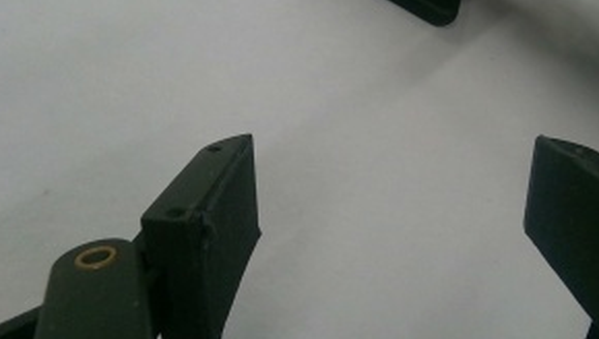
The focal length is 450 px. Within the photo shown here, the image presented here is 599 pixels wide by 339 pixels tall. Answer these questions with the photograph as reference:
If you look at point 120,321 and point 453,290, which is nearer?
point 120,321

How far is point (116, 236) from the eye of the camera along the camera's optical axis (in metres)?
0.152

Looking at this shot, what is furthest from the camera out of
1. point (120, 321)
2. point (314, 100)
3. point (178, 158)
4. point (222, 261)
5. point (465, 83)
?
point (465, 83)

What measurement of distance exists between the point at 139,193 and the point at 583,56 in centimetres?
29.3

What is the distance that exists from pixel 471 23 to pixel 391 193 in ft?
0.459

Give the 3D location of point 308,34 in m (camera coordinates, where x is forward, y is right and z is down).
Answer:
(0.218, 0.005, -0.066)

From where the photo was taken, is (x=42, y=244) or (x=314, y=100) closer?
(x=42, y=244)

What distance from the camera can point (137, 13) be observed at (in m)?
0.194

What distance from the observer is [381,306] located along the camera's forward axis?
167 mm

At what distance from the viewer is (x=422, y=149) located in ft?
0.679

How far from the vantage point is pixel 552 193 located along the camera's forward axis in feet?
0.307

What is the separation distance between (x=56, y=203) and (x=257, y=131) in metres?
0.074

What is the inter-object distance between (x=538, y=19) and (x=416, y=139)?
162mm

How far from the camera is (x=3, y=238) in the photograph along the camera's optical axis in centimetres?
14.3

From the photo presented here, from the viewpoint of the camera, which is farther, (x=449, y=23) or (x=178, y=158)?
(x=449, y=23)

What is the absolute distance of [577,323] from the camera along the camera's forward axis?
0.619 feet

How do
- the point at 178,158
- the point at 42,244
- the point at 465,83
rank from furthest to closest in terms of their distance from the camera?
the point at 465,83, the point at 178,158, the point at 42,244

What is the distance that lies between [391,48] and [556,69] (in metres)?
0.123

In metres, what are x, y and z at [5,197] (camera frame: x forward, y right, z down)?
(0.148, -0.090, 0.009)

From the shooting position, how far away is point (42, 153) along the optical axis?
0.157 metres

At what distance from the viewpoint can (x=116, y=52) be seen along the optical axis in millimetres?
183

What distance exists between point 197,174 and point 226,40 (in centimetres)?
13.0

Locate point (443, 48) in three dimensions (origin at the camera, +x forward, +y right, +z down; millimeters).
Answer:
(244, 81, -68)
